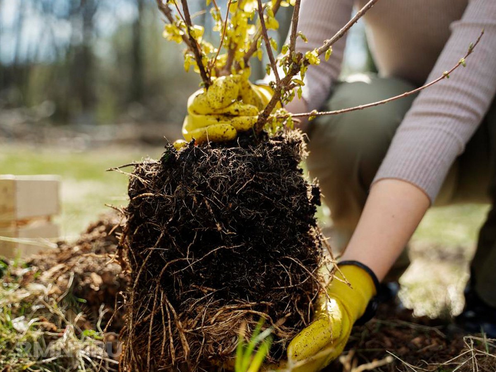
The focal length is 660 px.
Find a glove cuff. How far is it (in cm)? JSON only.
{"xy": [372, 300], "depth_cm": 84.1}
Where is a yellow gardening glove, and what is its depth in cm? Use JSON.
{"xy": [223, 109], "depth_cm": 80.9}
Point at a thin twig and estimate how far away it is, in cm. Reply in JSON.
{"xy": [392, 98], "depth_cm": 74.3}
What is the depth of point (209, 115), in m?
0.820
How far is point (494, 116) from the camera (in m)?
1.064
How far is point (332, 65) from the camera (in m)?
1.054
